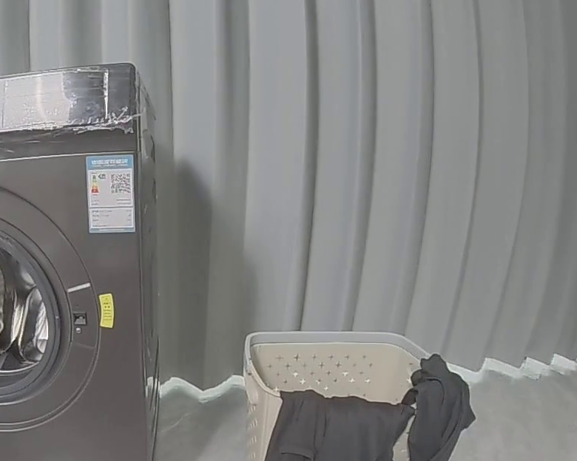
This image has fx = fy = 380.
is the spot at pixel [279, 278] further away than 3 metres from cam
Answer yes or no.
no
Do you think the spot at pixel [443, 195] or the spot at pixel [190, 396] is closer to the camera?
spot at pixel [190, 396]
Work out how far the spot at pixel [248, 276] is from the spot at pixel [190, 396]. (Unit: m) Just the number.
0.42
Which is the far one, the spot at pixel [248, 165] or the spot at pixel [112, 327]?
spot at pixel [248, 165]
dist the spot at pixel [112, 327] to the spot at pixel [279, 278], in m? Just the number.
0.67
